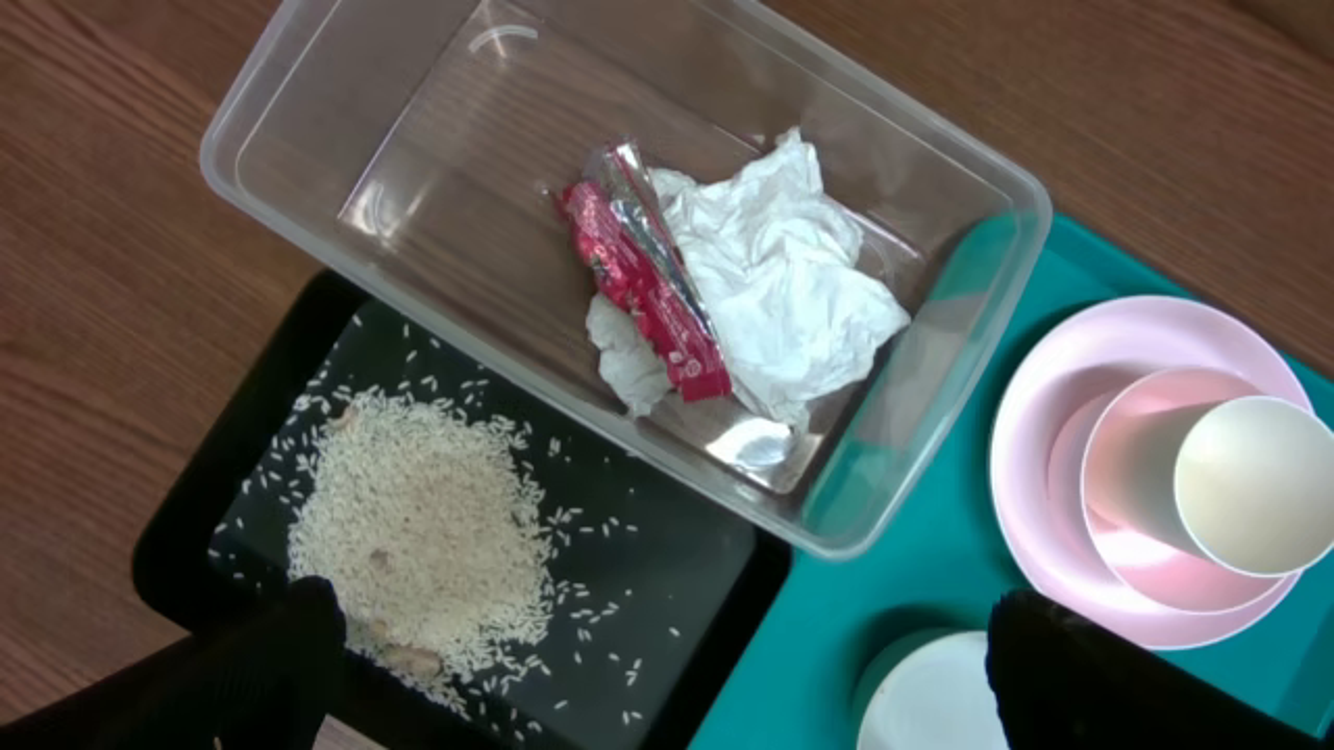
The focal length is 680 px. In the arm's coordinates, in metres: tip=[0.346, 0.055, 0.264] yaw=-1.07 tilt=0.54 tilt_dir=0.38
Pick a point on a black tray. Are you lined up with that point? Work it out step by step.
Black tray: pixel (701, 565)
Spot straight below the gripper: (629, 479)
Offset right in the picture ≈ 0.039 m
Offset up in the picture ≈ -0.047 m
Picture right, in the arm's axes = (cos(yaw), sin(yaw)) = (cos(-1.07), sin(-1.07)) = (0.480, -0.877)
Picture up, in the arm's axes = (-sin(yaw), cos(yaw)) = (0.877, 0.480)
Move = offset right × picture right + offset up × picture up = 0.039 × (0.480, -0.877) + (-0.047) × (0.877, 0.480) = (-0.022, -0.057) m
New position = tip + move = (0.346, 0.055) + (-0.022, -0.057) = (0.324, -0.002) m
Distance to move = √((-0.022)² + (-0.057)²) = 0.061 m
Lined up (within 0.02 m)? 0.061 ≥ 0.02, so no
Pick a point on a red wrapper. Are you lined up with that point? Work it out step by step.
Red wrapper: pixel (609, 205)
Spot straight below the gripper: (629, 479)
Offset right in the picture ≈ -0.013 m
Offset up in the picture ≈ 0.133 m
Picture right, in the arm's axes = (cos(yaw), sin(yaw)) = (cos(-1.07), sin(-1.07)) = (0.480, -0.877)
Picture up, in the arm's axes = (-sin(yaw), cos(yaw)) = (0.877, 0.480)
Move = offset right × picture right + offset up × picture up = -0.013 × (0.480, -0.877) + 0.133 × (0.877, 0.480) = (0.110, 0.075) m
New position = tip + move = (0.346, 0.055) + (0.110, 0.075) = (0.456, 0.130) m
Distance to move = √(0.110² + 0.075²) = 0.133 m
Lined up (within 0.02 m)? 0.133 ≥ 0.02, so no
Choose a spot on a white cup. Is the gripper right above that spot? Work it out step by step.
White cup: pixel (1216, 476)
Spot straight below the gripper: (629, 479)
Offset right in the picture ≈ 0.247 m
Offset up in the picture ≈ 0.010 m
Picture right, in the arm's axes = (cos(yaw), sin(yaw)) = (cos(-1.07), sin(-1.07)) = (0.480, -0.877)
Picture up, in the arm's axes = (-sin(yaw), cos(yaw)) = (0.877, 0.480)
Move = offset right × picture right + offset up × picture up = 0.247 × (0.480, -0.877) + 0.010 × (0.877, 0.480) = (0.127, -0.212) m
New position = tip + move = (0.346, 0.055) + (0.127, -0.212) = (0.473, -0.157) m
Distance to move = √(0.127² + (-0.212)²) = 0.247 m
Lined up (within 0.02 m)? 0.247 ≥ 0.02, so no
